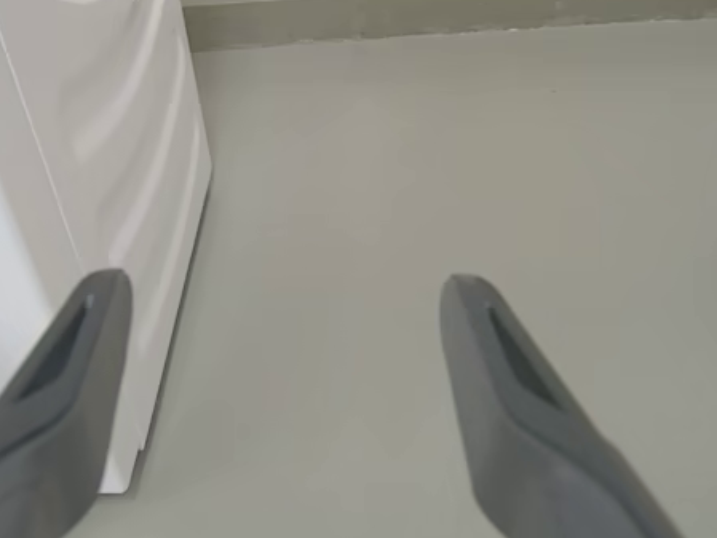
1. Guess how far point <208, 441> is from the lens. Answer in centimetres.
I'd estimate 62.9 centimetres.
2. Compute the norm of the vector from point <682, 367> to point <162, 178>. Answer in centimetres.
Estimated: 45.1 centimetres.
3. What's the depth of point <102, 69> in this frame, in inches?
Point <102, 69> sits about 20.6 inches away.
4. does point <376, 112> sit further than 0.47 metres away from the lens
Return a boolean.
True
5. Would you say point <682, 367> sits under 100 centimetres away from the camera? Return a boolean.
True
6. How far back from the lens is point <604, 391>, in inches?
25.6 inches, roughly.
